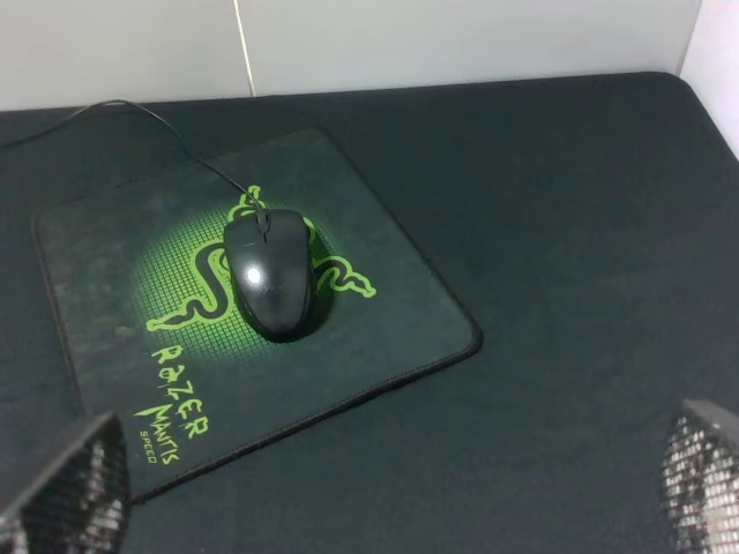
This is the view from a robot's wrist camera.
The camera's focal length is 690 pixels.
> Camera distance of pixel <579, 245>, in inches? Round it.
That's 20 inches.
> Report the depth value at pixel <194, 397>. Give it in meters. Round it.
I'd say 0.42 meters.
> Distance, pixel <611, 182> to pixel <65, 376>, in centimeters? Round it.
About 41 centimeters, straight-line.
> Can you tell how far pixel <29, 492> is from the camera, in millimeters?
Approximately 92 millimeters.
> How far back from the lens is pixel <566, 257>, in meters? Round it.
Around 0.49 meters.
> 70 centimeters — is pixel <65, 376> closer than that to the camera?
Yes
